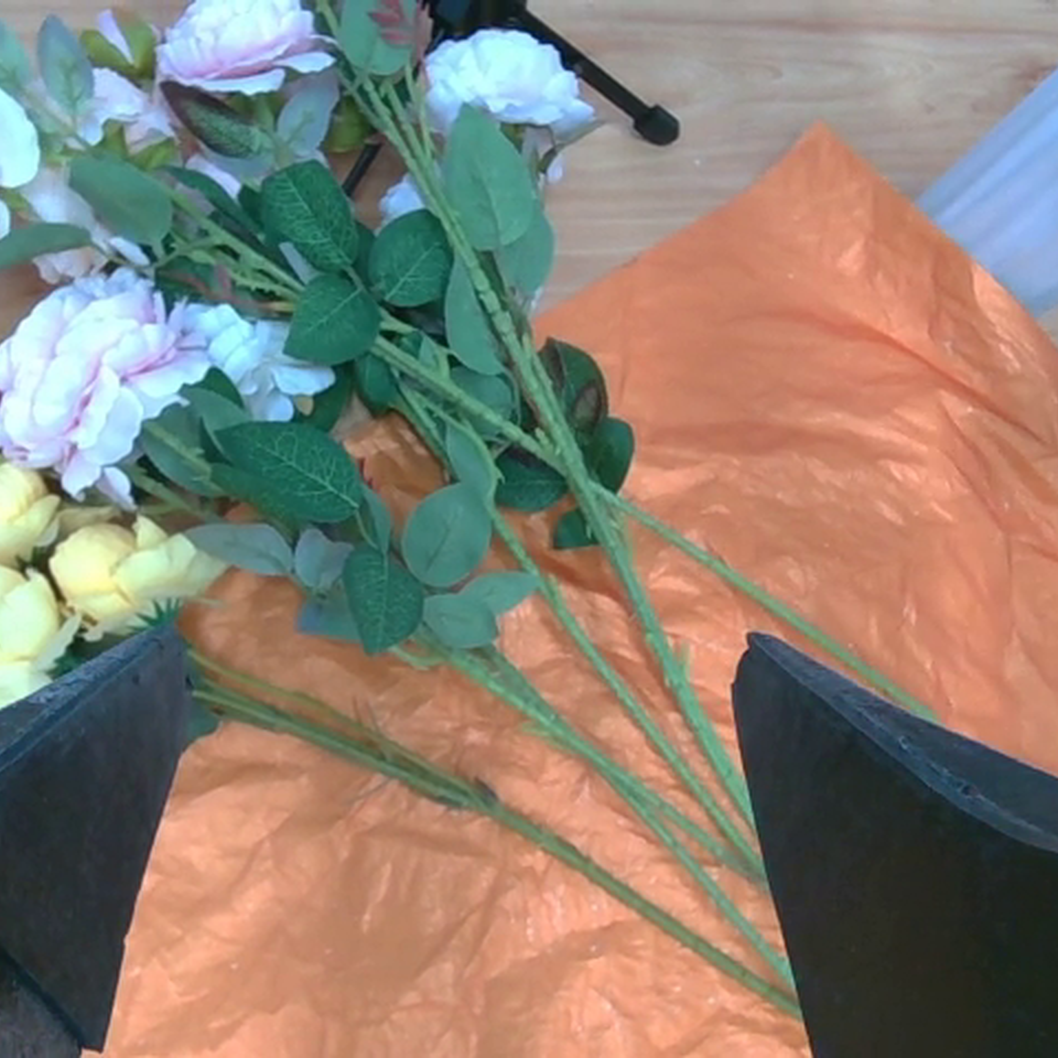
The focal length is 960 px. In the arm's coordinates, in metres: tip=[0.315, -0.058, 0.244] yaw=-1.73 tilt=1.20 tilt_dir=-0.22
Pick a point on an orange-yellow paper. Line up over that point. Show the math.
Orange-yellow paper: at (889, 452)
Going straight down, the gripper lands at: (364, 760)
Error right in the image ≈ 0.226 m
Error up in the image ≈ 0.137 m
Image right, in the arm's axes = (cos(yaw), sin(yaw)) = (cos(-1.73), sin(-1.73)) = (-0.159, -0.987)
Image up, in the arm's axes = (-sin(yaw), cos(yaw)) = (0.987, -0.159)
Move = error right × image right + error up × image up = 0.226 × (-0.159, -0.987) + 0.137 × (0.987, -0.159) = (0.099, -0.245) m
Goal = tip + move = (0.315, -0.058) + (0.099, -0.245) = (0.414, -0.303) m
Distance to move = √(0.099² + (-0.245)²) = 0.264 m
Lined up already (within 0.02 m)? 0.264 ≥ 0.02, so no
